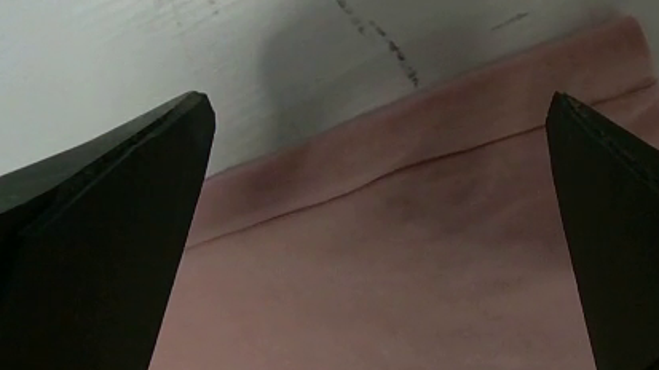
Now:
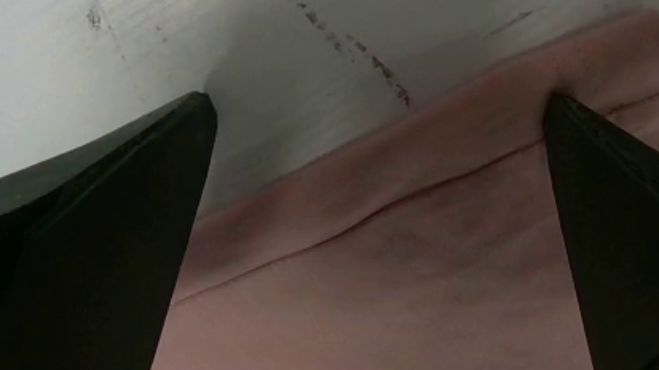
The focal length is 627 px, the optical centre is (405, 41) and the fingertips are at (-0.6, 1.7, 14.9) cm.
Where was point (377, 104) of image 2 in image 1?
[390, 82]
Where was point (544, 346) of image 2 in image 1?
[518, 313]
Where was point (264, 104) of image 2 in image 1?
[294, 74]
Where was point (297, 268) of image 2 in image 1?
[308, 221]
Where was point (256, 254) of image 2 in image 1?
[275, 205]
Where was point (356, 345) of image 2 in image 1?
[352, 297]
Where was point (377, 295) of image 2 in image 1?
[375, 252]
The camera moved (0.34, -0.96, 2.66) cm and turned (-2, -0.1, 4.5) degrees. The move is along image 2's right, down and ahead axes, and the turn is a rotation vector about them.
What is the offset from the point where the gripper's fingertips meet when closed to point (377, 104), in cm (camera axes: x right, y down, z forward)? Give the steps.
Match in image 1: (390, 82)
Lens distortion: small
With the camera's turn undone = (390, 82) rotated by (2, 0.1, -4.5) degrees = (394, 61)
Disparity in y = 61 - 104 = -43 px
Pixels from centre = 61 - 41 = 20 px
Depth = (focal length × move down - pixels from centre × move ahead) / disparity = (627 × (-0.96) - 20 × 2.66) / (-43) = (-601.92 - 53.2) / (-43) = -655.12 / (-43) = 15.2 cm
Right of the camera = (x - centre x) × depth / focal length = (377 - 405) × 15.2 / 627 = -0.7 cm
Down from the camera = (y - centre y) × depth / focal length = (104 - 41) × 15.2 / 627 = 1.5 cm
Offset = (right, down, depth) - fingertips = (-0.7, 1.5, 15.2) - (-0.6, 1.7, 14.9) = (-0.1, -0.2, 0.3) cm
Is that point where the fingertips would close? yes
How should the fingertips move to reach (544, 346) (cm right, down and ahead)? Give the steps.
Match in image 1: (518, 313)
Lens distortion: small
With the camera's turn undone = (518, 313) rotated by (2, 0.1, -4.5) degrees = (537, 278)
Disparity in y = 278 - 346 = -68 px
Pixels from centre = 278 - 41 = 237 px
Depth = (focal length × move down - pixels from centre × move ahead) / disparity = (627 × (-0.96) - 237 × 2.66) / (-68) = (-601.92 - 630.42) / (-68) = -1232.34 / (-68) = 18.1 cm
Right of the camera = (x - centre x) × depth / focal length = (544 - 405) × 18.1 / 627 = 4.0 cm
Down from the camera = (y - centre y) × depth / focal length = (346 - 41) × 18.1 / 627 = 8.8 cm
Offset = (right, down, depth) - fingertips = (4.0, 8.8, 18.1) - (-0.6, 1.7, 14.9) = (4.6, 7.1, 3.2) cm
Is that point where the fingertips would close? no
